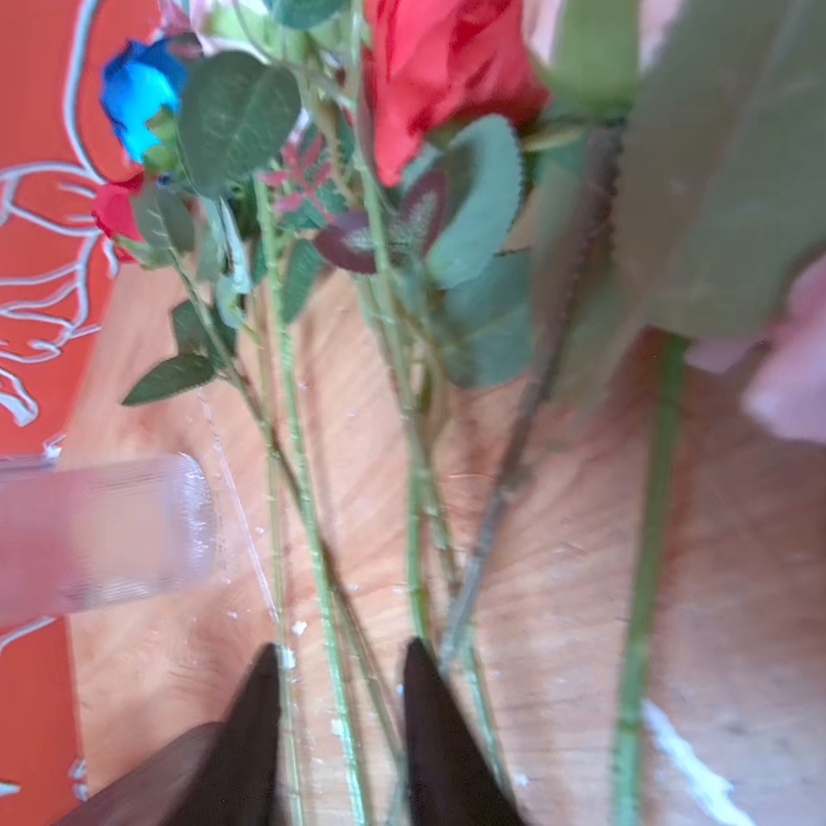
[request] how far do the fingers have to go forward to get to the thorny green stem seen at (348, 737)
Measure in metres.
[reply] I'd say 0.053 metres.
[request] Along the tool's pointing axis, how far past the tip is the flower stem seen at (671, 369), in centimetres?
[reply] Something like 3.9 centimetres.
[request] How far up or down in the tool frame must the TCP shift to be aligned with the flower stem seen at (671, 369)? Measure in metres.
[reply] The up/down offset of the flower stem seen at (671, 369) from the tool axis, in gripper coordinates, is 0.043 metres up.
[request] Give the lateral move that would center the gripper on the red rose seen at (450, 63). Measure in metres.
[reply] Roughly 0.024 metres right.
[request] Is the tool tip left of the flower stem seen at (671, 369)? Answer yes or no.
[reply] Yes.
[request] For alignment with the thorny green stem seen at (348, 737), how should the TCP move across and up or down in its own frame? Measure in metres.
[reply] Move the gripper 0.003 metres right and 0.121 metres down.
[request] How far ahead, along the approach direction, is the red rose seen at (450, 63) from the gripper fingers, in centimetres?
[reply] I'd say 5.6 centimetres.
